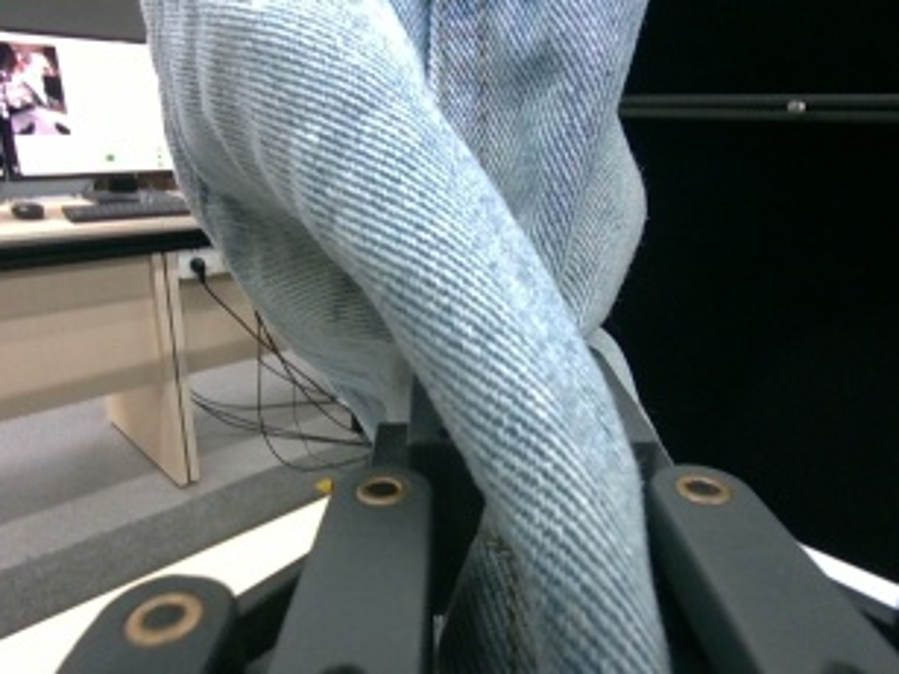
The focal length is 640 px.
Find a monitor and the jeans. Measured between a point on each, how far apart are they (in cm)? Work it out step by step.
Monitor: at (74, 86), depth ≈ 165.0 cm
Jeans: at (405, 168), depth ≈ 7.0 cm
Difference across the image ≈ 117.7 cm
Depth difference = 165.0 - 7.0 = 158.0 cm
Total distance = √(difference across the image² + depth difference²) = √(117.7² + 158.0²) = 197.0 cm
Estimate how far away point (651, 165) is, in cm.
115.7
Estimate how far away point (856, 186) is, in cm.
92.2
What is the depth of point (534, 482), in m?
0.065
